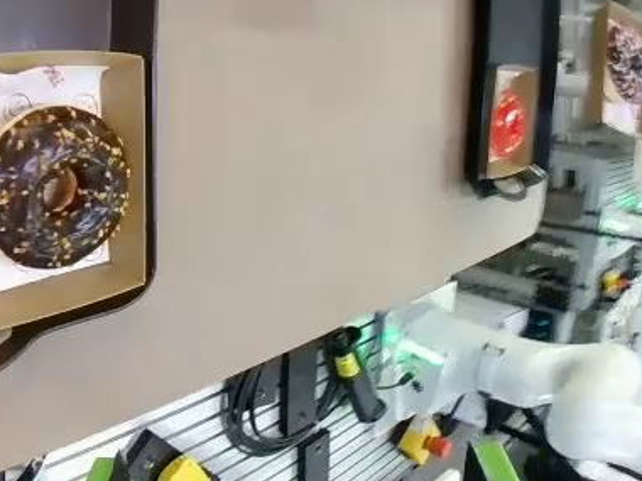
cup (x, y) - No cup in this image
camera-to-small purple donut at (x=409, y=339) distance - Small purple donut not found
range to the boxed chocolate donut at (x=51, y=186) - 31.4 cm
